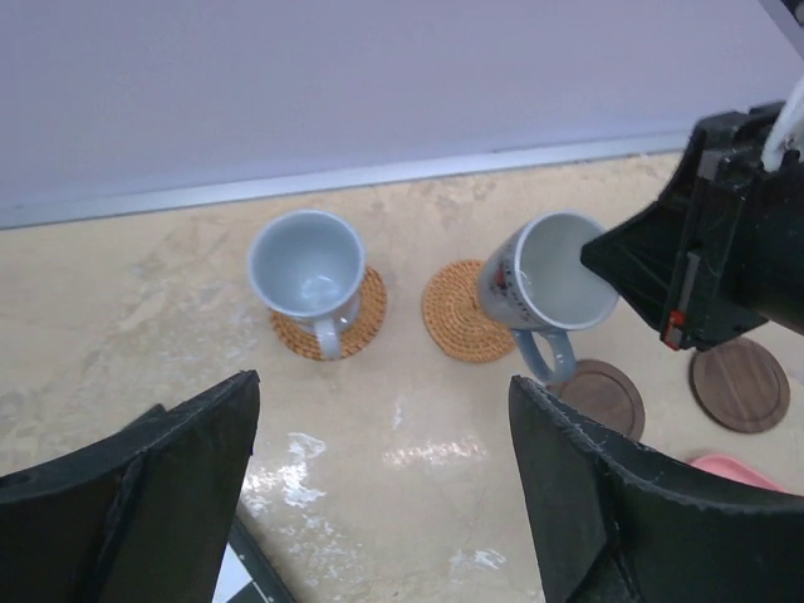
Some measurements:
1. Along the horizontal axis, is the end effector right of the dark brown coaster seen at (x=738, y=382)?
No.
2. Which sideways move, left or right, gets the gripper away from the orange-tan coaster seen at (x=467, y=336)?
left
